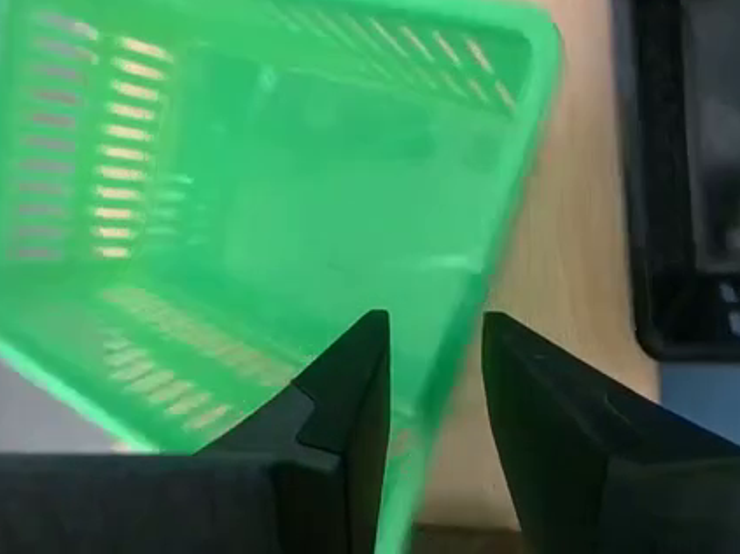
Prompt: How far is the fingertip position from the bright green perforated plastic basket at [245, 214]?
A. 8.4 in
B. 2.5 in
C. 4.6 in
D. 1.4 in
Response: C

